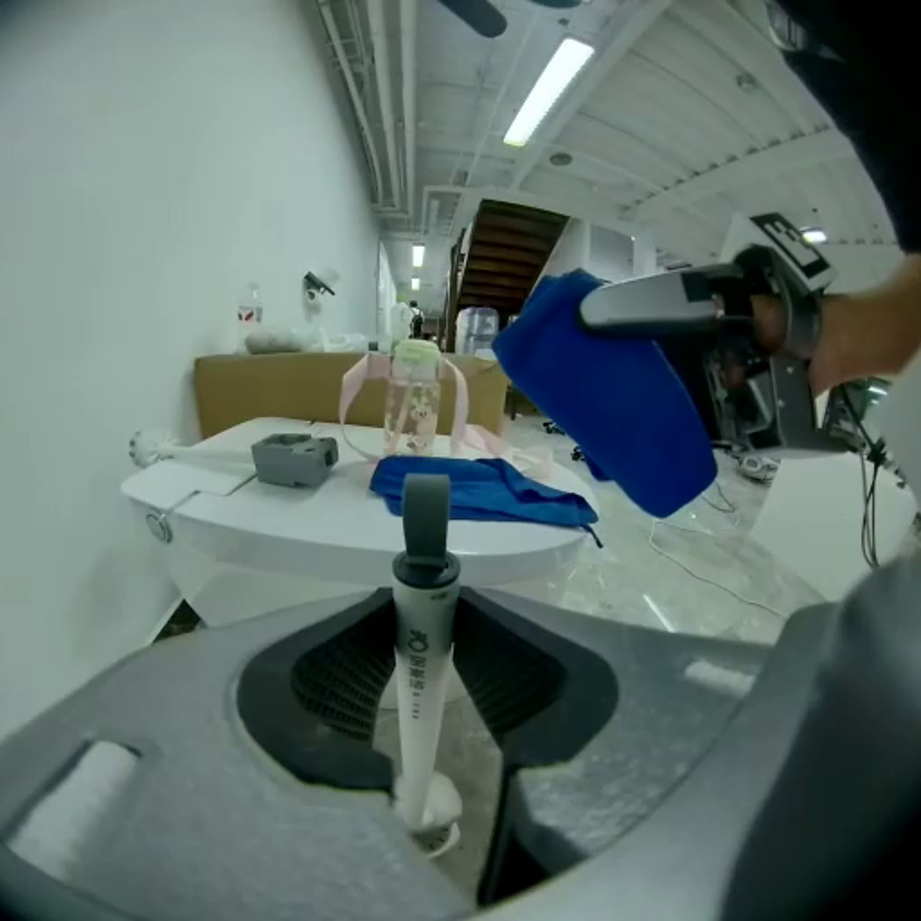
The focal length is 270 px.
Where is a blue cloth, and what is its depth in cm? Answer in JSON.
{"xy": [616, 394], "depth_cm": 13.9}
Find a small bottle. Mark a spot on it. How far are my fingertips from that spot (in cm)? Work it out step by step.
Where the fingertips would meet: pixel (444, 580), depth ≈ 11.0 cm
Small bottle: pixel (416, 369), depth ≈ 36.2 cm
Ahead = object depth − fingertip depth = 36.2 − 11.0 = 25.2 cm
Right of the fingertips ≈ -2.1 cm
Down from the fingertips ≈ -17.1 cm
Total distance = √(ahead² + right² + down²) = √(25.2² + (-2.1)² + (-17.1)²) = 30.5 cm
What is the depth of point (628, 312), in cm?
12.0
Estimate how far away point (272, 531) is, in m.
0.241
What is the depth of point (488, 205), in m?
2.753
